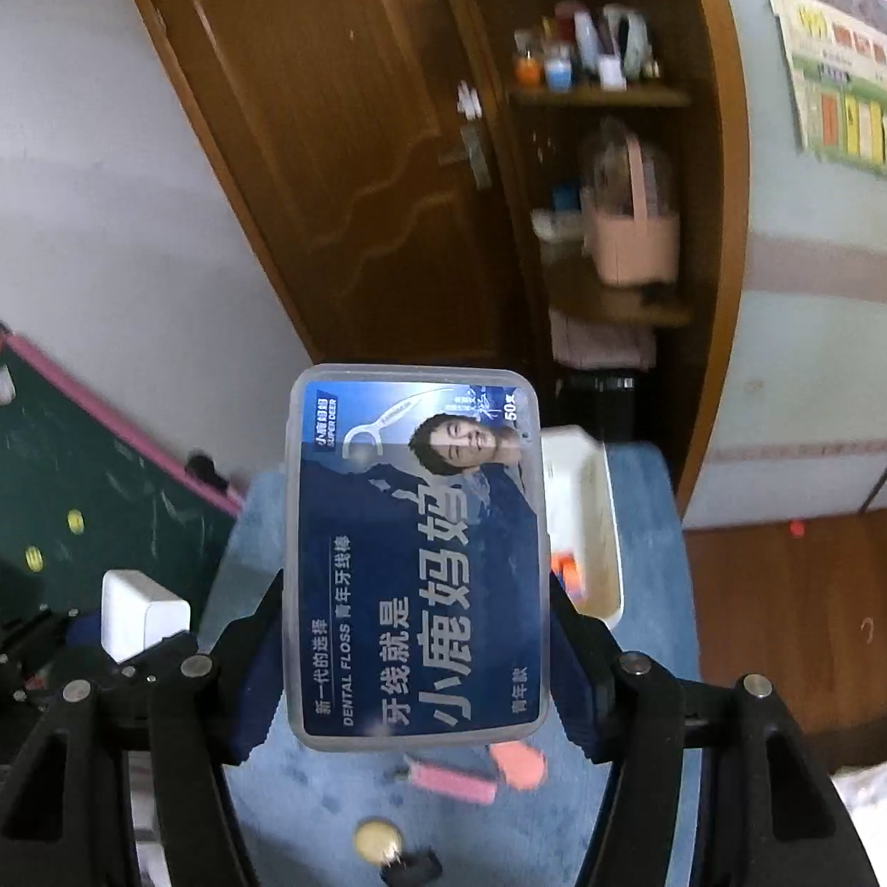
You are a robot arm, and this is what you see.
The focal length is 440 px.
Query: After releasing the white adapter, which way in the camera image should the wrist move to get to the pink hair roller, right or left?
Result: right
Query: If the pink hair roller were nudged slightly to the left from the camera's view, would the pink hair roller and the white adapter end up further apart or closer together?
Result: closer together
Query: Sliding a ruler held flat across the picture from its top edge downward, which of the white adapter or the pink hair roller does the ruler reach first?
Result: the white adapter
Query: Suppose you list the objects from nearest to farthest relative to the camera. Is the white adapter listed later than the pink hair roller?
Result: no
